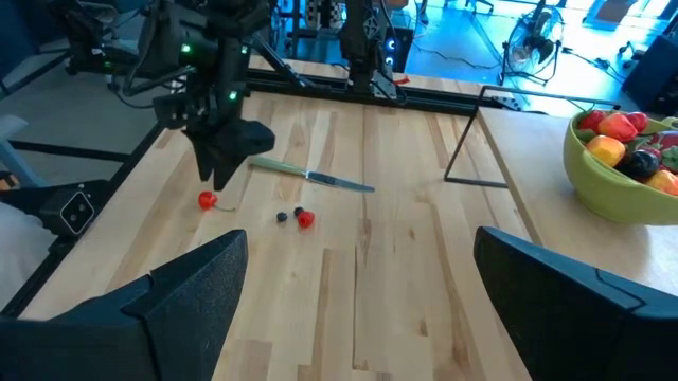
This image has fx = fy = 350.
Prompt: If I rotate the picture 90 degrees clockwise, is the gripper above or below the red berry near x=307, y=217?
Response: below

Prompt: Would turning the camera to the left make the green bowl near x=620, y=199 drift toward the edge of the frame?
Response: yes

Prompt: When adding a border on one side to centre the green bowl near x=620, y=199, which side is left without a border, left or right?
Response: left

